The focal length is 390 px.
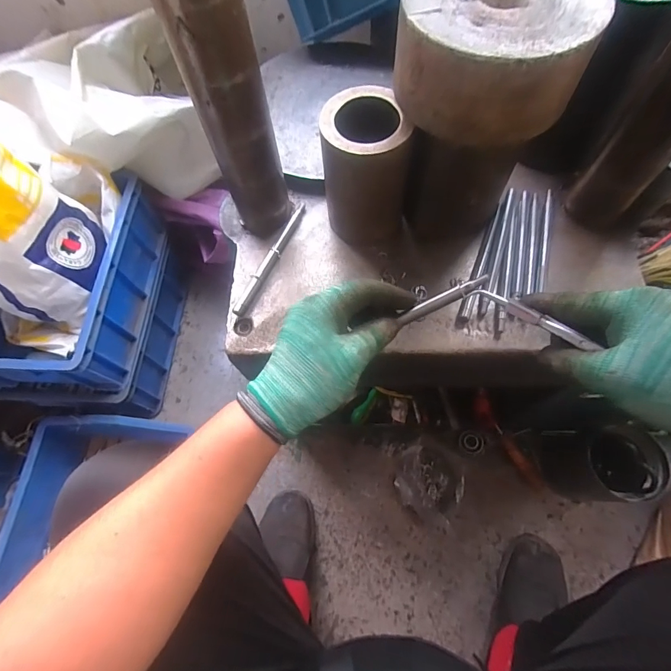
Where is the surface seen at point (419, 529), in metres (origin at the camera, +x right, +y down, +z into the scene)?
(0.158, 0.367, 0.735)

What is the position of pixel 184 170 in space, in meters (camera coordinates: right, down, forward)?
(-0.301, -0.330, 0.779)

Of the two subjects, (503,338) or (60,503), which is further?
(503,338)

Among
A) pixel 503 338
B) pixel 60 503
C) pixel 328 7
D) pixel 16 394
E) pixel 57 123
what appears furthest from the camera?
pixel 16 394

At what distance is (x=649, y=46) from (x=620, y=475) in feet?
1.96

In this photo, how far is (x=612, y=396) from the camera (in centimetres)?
25.9

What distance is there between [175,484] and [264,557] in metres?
0.19

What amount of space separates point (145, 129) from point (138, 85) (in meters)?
0.15

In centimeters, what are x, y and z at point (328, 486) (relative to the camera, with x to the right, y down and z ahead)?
(-1.3, 29.8, 76.9)

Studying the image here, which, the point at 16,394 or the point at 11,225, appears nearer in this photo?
the point at 11,225

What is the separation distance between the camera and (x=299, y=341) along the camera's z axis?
29.1cm

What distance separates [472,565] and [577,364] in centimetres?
60.0

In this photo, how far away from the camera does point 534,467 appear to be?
0.77 metres

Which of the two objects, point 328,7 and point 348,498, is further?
point 348,498

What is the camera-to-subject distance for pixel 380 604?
694 mm

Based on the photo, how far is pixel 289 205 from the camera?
1.605ft

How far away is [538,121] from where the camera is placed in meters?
0.30

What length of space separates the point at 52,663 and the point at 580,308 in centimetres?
41.0

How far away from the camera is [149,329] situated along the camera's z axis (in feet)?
2.62

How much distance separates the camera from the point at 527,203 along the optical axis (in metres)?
0.47

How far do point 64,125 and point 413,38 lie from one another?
638 millimetres

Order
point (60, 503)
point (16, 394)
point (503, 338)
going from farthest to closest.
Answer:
point (16, 394) → point (503, 338) → point (60, 503)

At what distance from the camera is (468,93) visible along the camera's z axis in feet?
0.92
